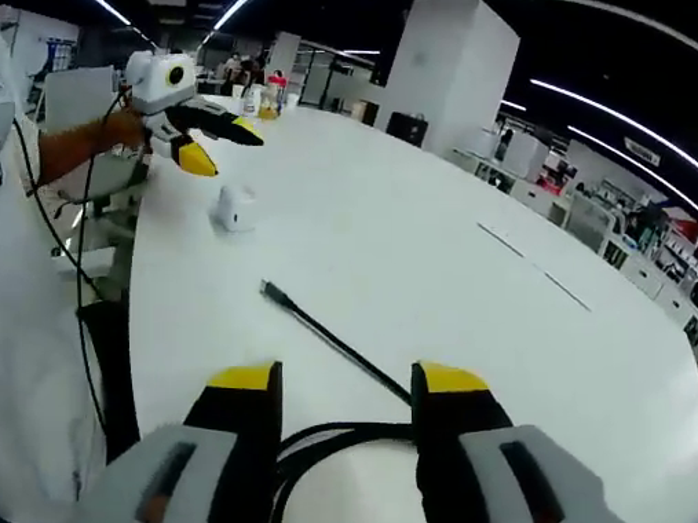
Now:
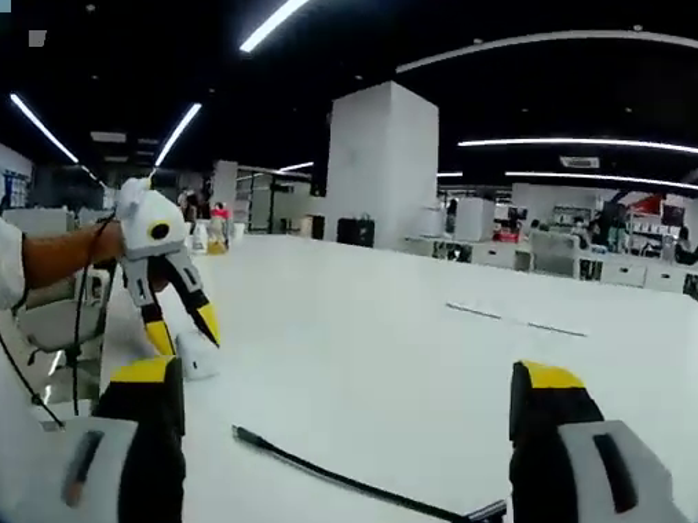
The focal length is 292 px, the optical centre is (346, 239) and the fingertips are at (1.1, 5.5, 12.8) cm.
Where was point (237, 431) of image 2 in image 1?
[265, 286]
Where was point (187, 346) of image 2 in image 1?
[231, 200]
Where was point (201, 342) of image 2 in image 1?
[245, 197]
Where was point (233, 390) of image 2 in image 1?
[266, 245]
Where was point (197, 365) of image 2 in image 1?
[237, 218]
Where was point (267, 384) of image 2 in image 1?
[300, 247]
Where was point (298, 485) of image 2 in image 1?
[311, 347]
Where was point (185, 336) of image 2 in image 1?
[230, 190]
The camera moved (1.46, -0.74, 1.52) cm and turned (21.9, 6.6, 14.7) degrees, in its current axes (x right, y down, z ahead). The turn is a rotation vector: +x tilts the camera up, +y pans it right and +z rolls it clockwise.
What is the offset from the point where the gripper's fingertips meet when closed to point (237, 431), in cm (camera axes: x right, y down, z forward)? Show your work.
Match in image 1: (265, 286)
Lens distortion: too large to triangulate
Estimated depth ≈ 17.1 cm
Right of the camera ≈ -8.1 cm
Down from the camera ≈ 14.3 cm
Offset = (right, down, depth) - fingertips = (-8.1, 14.3, 17.1) - (1.1, 5.5, 12.8) = (-9.2, 8.8, 4.3) cm
Would the fingertips close on that exact spot? no
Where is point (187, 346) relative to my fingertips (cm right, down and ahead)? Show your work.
Match in image 1: (231, 200)
Lens distortion: too large to triangulate
Estimated depth ≈ 24.1 cm
Right of the camera ≈ -15.5 cm
Down from the camera ≈ 10.5 cm
Offset = (right, down, depth) - fingertips = (-15.5, 10.5, 24.1) - (1.1, 5.5, 12.8) = (-16.6, 5.0, 11.3) cm
Would the fingertips close on that exact spot? no
